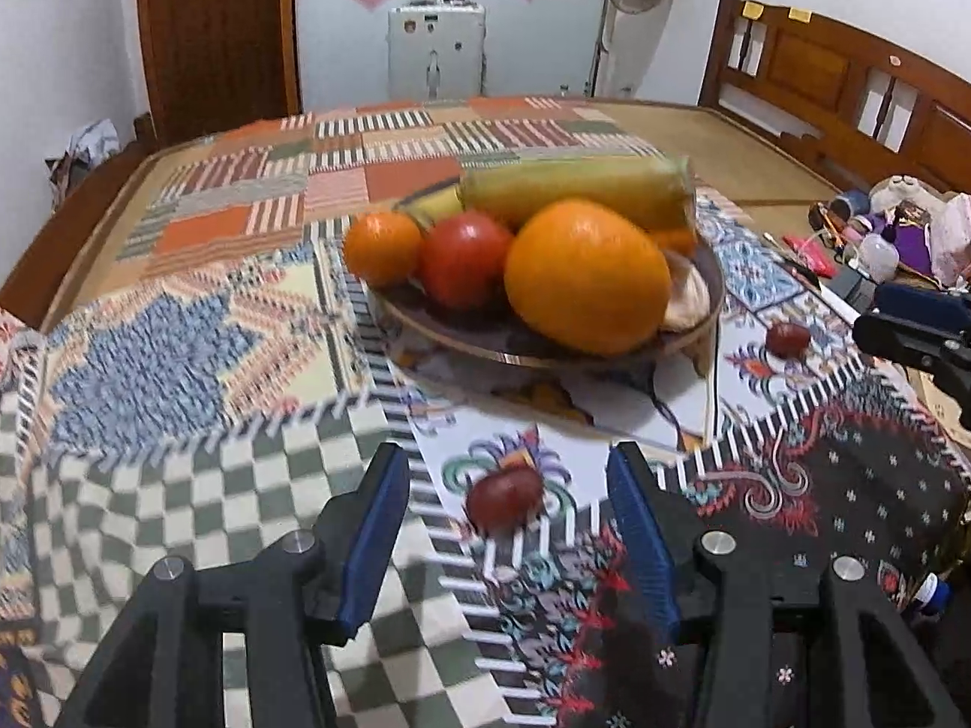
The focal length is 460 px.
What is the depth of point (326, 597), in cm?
6.5
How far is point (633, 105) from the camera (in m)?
1.374
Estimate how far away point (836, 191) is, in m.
1.065
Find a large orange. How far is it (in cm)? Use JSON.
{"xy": [586, 277], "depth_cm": 15.7}
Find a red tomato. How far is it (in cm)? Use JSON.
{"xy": [461, 260], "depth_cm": 19.2}
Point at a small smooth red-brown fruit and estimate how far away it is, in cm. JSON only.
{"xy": [507, 497], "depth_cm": 14.6}
